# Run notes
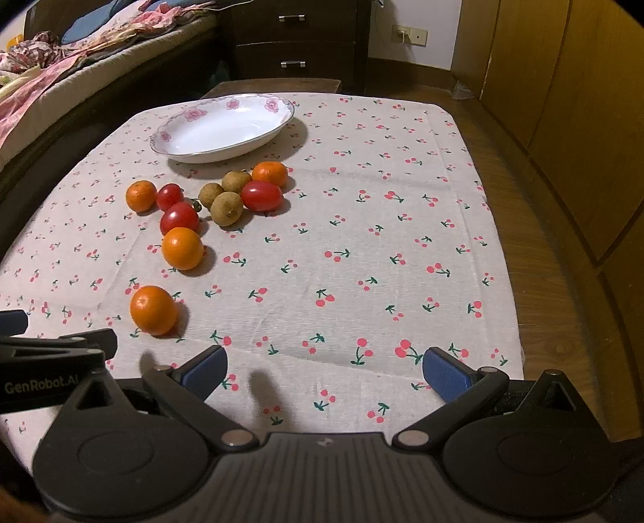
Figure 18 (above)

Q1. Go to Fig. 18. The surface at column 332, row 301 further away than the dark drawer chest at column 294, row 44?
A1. No.

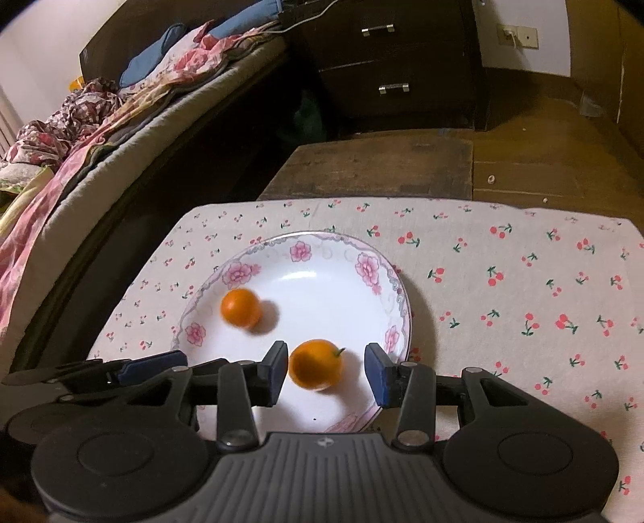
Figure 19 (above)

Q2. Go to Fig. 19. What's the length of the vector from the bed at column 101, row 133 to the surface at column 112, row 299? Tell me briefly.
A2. ~0.298 metres

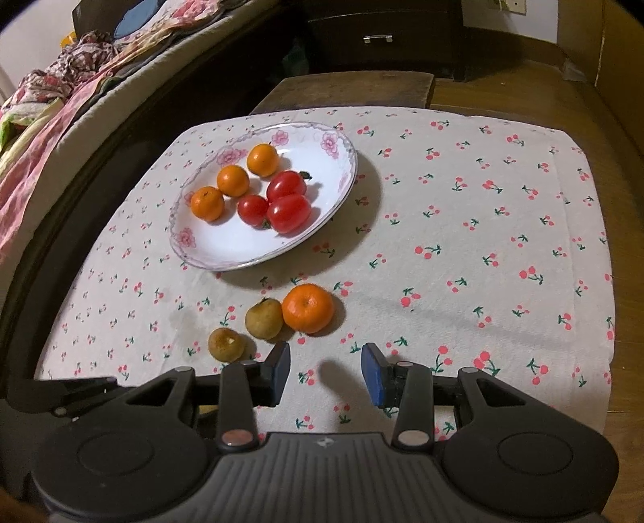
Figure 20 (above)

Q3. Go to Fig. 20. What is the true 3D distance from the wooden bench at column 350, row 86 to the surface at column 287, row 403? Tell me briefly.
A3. My estimate is 0.440 metres.

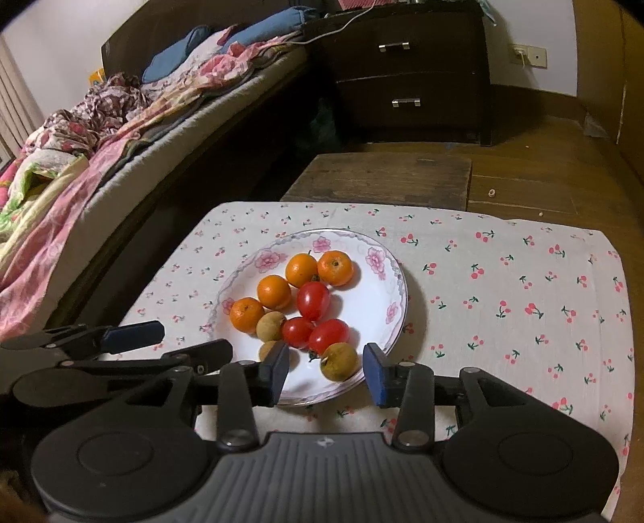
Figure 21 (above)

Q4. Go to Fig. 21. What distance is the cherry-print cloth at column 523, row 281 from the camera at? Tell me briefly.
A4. The camera is 0.236 metres from the cherry-print cloth at column 523, row 281.

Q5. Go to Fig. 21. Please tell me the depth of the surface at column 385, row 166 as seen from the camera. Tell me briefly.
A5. Somewhere near 0.442 metres.

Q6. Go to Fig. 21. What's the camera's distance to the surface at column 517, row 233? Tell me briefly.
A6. I'd say 0.262 metres.

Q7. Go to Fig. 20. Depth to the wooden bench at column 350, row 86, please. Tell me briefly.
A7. It's 0.395 metres away.

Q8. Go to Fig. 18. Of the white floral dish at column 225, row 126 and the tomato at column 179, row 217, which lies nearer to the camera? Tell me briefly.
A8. The tomato, it seems.

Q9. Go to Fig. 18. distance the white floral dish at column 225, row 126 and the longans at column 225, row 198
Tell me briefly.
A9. roughly 0.198 metres

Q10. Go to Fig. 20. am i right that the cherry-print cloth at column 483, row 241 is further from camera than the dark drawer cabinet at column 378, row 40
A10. No.

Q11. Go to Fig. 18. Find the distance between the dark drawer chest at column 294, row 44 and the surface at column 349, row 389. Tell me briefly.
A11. roughly 1.175 metres

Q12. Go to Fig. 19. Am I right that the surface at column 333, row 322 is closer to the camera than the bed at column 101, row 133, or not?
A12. Yes.

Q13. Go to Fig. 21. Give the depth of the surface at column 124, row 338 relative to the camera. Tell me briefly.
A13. About 0.169 metres from the camera.

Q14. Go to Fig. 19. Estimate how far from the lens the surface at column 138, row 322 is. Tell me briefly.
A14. Maybe 0.304 metres.

